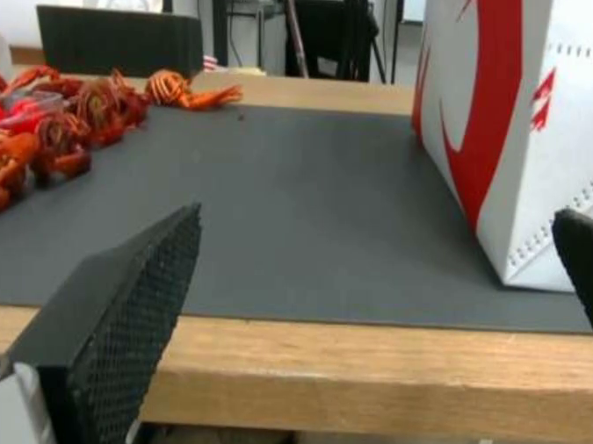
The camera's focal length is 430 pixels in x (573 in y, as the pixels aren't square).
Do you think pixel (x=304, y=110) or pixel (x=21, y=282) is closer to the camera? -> pixel (x=21, y=282)
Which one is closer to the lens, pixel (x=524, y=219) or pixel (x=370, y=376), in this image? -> pixel (x=370, y=376)
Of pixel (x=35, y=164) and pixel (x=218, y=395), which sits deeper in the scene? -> pixel (x=35, y=164)
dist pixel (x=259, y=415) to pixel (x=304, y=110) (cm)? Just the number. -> 43.4
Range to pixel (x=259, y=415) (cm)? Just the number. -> 17.8
